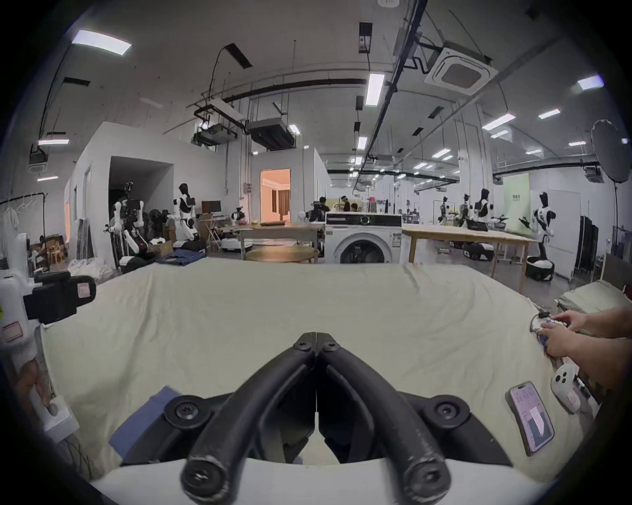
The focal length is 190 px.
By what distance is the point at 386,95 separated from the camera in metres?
3.035

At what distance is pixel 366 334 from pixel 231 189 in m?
6.456

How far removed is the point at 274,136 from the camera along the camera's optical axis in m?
4.838

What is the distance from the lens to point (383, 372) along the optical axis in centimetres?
28.6

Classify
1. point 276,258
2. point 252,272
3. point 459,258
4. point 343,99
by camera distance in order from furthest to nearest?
point 343,99 → point 459,258 → point 276,258 → point 252,272

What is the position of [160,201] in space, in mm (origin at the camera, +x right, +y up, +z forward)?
(-4302, 1414, 3887)

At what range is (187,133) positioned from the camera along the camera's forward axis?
4.380 metres

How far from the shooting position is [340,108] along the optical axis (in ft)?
20.031

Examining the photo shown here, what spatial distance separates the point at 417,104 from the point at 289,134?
498.0 cm

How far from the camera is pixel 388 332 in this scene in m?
0.406

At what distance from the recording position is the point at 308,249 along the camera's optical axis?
80.23 inches

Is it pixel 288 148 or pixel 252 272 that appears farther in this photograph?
pixel 288 148

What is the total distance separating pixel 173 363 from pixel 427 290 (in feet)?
2.632

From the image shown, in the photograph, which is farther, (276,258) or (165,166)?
(165,166)

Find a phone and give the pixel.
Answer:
[530,417]

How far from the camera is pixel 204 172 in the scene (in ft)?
15.892

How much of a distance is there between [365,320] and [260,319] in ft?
0.921

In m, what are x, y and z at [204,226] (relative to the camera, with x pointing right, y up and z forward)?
(-2.809, 0.656, 4.152)
